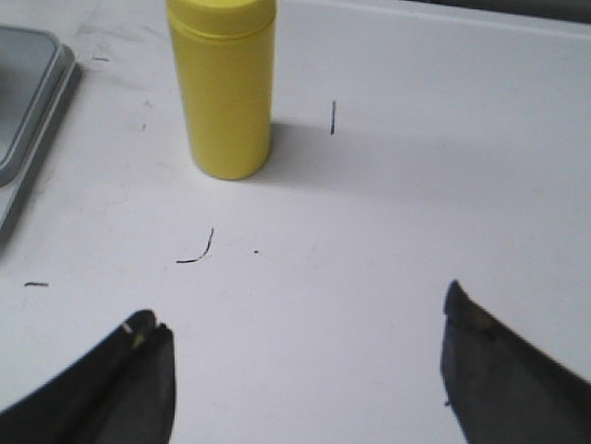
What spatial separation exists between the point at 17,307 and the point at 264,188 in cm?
18.6

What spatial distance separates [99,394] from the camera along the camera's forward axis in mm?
83

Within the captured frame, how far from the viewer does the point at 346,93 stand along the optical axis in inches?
18.01

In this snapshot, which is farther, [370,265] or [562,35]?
[562,35]

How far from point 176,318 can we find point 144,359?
254 millimetres

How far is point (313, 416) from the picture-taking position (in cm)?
32.5

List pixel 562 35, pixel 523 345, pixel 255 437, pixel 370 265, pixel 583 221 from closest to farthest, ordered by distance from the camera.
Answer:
pixel 523 345, pixel 255 437, pixel 370 265, pixel 583 221, pixel 562 35

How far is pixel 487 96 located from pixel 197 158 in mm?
269

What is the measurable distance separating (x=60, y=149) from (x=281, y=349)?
9.01 inches

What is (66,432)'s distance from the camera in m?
0.072

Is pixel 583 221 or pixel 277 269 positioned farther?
pixel 583 221

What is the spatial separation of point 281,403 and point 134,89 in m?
0.280

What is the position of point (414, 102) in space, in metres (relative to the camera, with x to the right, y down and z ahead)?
(0.107, -0.107, 0.459)

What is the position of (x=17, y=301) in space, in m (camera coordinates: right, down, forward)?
(-0.181, 0.052, 0.343)

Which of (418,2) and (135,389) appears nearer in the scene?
(135,389)

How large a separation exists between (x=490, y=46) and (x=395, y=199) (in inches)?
8.30

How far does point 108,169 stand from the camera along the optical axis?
0.397 meters

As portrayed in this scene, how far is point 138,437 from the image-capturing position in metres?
0.099

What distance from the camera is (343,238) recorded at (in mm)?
387

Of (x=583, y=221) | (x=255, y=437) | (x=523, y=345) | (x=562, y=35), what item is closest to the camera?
(x=523, y=345)

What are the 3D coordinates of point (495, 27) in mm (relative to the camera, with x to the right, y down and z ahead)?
(201, -195, 517)

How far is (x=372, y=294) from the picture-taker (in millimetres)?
368

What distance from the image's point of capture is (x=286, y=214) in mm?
393
